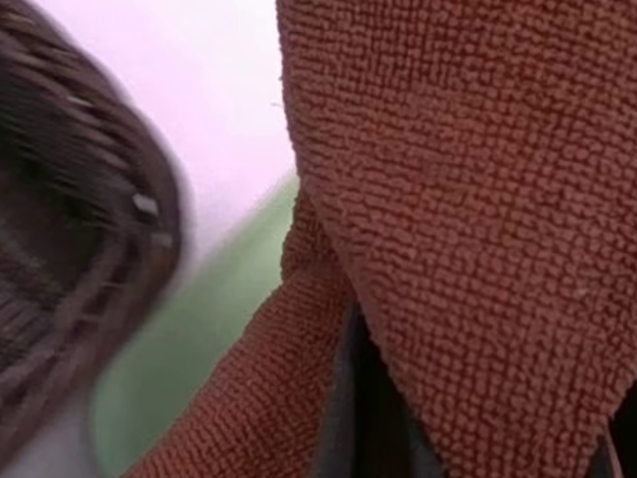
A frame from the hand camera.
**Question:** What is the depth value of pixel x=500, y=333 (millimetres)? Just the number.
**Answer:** 89

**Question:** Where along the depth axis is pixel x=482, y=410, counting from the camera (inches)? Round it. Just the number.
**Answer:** 3

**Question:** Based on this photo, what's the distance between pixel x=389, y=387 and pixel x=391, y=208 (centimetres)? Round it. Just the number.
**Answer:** 2

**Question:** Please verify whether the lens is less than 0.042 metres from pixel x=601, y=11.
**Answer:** no

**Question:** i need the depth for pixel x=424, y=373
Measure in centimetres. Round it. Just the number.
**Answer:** 9

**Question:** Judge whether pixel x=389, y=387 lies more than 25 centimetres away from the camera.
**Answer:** no

